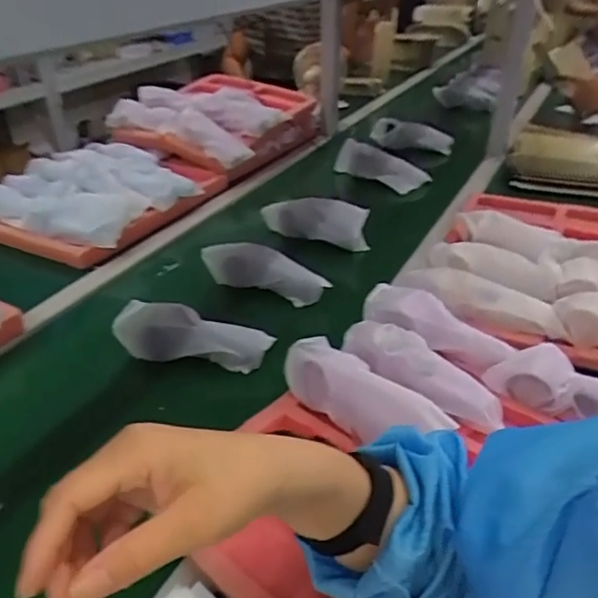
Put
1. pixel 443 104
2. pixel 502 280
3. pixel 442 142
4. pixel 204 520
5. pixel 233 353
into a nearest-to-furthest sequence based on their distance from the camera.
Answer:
pixel 204 520
pixel 233 353
pixel 502 280
pixel 442 142
pixel 443 104

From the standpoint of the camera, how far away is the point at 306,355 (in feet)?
1.91

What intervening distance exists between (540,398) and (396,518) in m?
0.30

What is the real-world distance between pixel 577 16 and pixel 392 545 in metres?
2.44

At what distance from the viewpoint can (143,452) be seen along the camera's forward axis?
24.6 cm

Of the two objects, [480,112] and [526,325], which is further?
[480,112]

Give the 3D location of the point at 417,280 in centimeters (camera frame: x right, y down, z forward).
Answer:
(16.0, -2.3, 74.7)

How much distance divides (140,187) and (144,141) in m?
0.26

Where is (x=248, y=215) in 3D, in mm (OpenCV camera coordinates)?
(-107, -172, 1140)

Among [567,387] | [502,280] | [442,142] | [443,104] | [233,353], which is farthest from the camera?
[443,104]

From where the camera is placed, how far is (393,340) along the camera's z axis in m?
0.61

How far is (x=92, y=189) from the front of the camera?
938mm

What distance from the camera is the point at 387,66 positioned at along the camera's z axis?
2026 mm

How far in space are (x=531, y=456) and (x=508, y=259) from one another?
494 millimetres

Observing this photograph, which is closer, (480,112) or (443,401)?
(443,401)

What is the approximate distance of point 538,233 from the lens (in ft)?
2.83

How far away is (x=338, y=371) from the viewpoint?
54.3cm

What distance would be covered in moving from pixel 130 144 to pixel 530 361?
3.145 feet

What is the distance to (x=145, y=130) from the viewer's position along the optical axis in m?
1.22

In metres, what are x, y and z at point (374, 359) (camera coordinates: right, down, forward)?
(0.081, 0.066, 0.589)

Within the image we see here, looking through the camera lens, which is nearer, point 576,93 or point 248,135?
point 248,135

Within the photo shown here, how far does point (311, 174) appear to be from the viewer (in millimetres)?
1308

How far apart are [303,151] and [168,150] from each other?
0.37 meters
